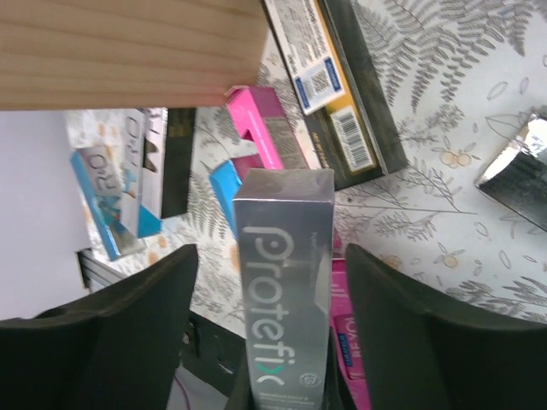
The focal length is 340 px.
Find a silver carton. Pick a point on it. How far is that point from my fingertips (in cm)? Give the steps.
Where the fingertips would meet: at (270, 252), depth ≈ 14.9 cm
Silver carton: at (284, 208), depth ≈ 13.8 cm
Ahead = object depth − fingertip depth = 13.8 − 14.9 = -1.1 cm
Right of the fingertips ≈ 0.6 cm
Down from the fingertips ≈ -1.9 cm
Distance = √(ahead² + right² + down²) = √((-1.1)² + 0.6² + (-1.9)²) = 2.3 cm
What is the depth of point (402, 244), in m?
0.269
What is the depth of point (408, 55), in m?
0.233
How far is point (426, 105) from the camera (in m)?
0.233
